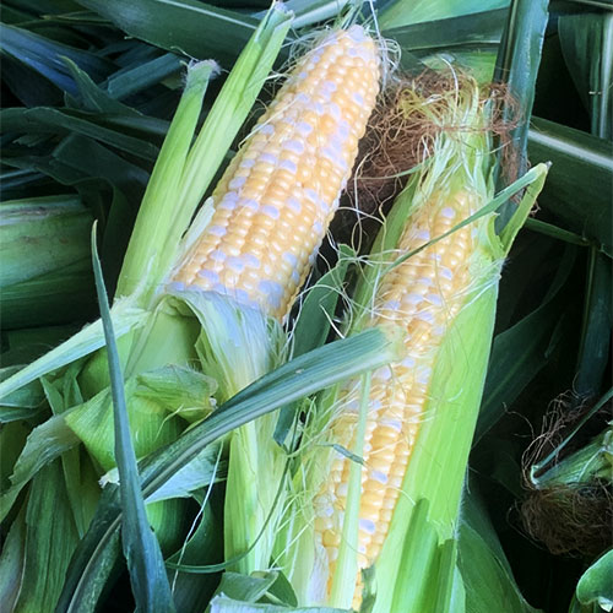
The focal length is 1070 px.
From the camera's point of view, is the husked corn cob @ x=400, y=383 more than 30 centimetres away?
yes
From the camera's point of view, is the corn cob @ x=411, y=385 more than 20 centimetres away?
yes
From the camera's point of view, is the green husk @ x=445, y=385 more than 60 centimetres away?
no
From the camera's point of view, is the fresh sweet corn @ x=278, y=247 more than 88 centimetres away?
no
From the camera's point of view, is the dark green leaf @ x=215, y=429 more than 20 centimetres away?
yes
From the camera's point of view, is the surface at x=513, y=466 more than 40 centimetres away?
yes
